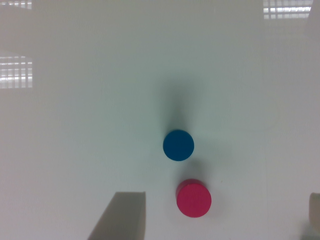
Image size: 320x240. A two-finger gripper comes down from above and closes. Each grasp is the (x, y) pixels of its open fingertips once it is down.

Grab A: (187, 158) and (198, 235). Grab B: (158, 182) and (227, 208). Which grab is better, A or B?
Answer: B

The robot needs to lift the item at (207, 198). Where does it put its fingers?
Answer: [[166, 205], [218, 187]]

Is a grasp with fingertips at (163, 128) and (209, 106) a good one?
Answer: No

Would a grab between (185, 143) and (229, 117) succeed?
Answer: No

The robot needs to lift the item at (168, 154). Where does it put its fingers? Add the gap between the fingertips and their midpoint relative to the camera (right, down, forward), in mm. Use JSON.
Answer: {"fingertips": [[155, 155], [199, 130]], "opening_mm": 51, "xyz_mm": [17, 24, 311]}

